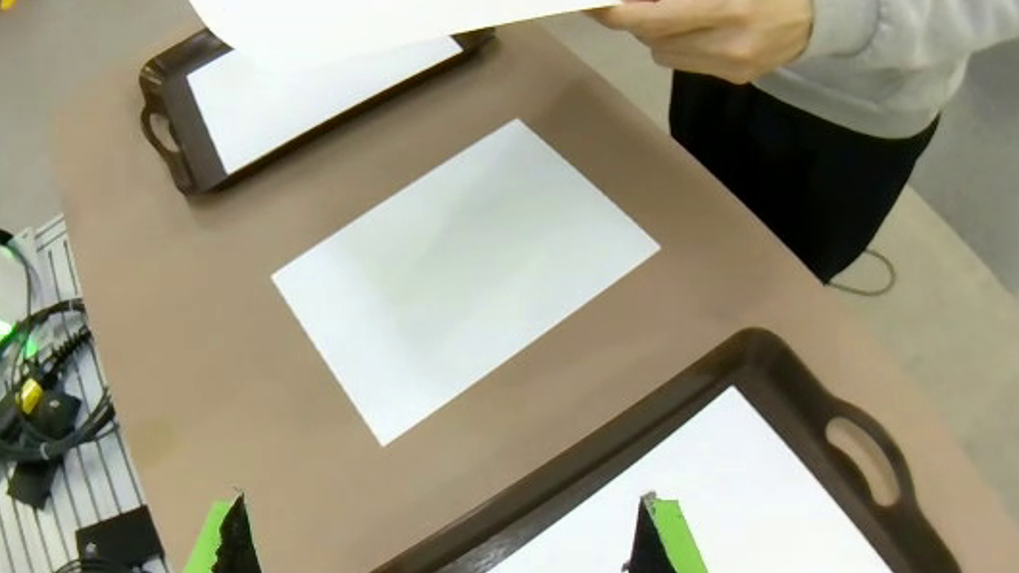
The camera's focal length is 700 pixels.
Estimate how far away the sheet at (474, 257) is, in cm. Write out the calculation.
Physical size ≈ 29.2 cm
Edge pixels: (327, 361), (586, 180)
Apparent size = √((586 - 327)² + (361 - 180)²) = 316 px
Depth = focal length · physical size / apparent size = 700 · 29.2 / 316 = 64.7 cm
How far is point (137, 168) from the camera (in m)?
0.76
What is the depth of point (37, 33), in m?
2.74
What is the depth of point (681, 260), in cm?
58.7
